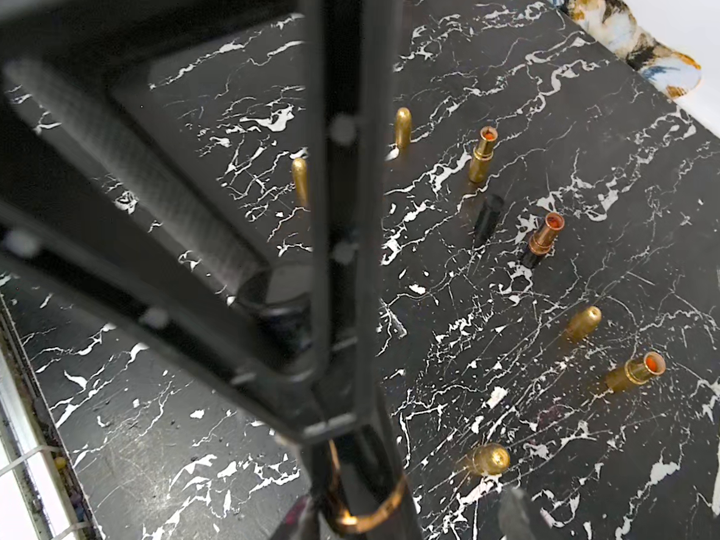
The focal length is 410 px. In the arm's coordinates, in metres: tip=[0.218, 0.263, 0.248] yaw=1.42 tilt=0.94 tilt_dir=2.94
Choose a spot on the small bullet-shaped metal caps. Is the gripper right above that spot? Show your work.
Small bullet-shaped metal caps: at (488, 459)
Spot straight below the gripper: (417, 512)
Offset right in the image ≈ 0.061 m
Offset up in the image ≈ 0.026 m
Image right, in the arm's axes = (cos(yaw), sin(yaw)) = (cos(1.42), sin(1.42)) = (0.150, 0.989)
Image up, in the arm's axes = (-sin(yaw), cos(yaw)) = (-0.989, 0.150)
Move = offset right * image right + offset up * image up = 0.061 * (0.150, 0.989) + 0.026 * (-0.989, 0.150) = (-0.017, 0.064) m
Goal = tip + move = (0.218, 0.263) + (-0.017, 0.064) = (0.201, 0.327) m
Length of the move = sqrt((-0.017)^2 + 0.064^2) = 0.066 m
Lined up (within 0.02 m)? 0.066 >= 0.02, so no
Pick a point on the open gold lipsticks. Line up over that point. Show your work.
Open gold lipsticks: at (634, 372)
Spot straight below the gripper: (417, 512)
Offset right in the image ≈ 0.188 m
Offset up in the image ≈ 0.090 m
Image right, in the arm's axes = (cos(yaw), sin(yaw)) = (cos(1.42), sin(1.42)) = (0.150, 0.989)
Image up, in the arm's axes = (-sin(yaw), cos(yaw)) = (-0.989, 0.150)
Move = offset right * image right + offset up * image up = 0.188 * (0.150, 0.989) + 0.090 * (-0.989, 0.150) = (-0.061, 0.199) m
Goal = tip + move = (0.218, 0.263) + (-0.061, 0.199) = (0.157, 0.462) m
Length of the move = sqrt((-0.061)^2 + 0.199^2) = 0.208 m
Lined up to begin with (within 0.02 m)? 0.208 >= 0.02, so no
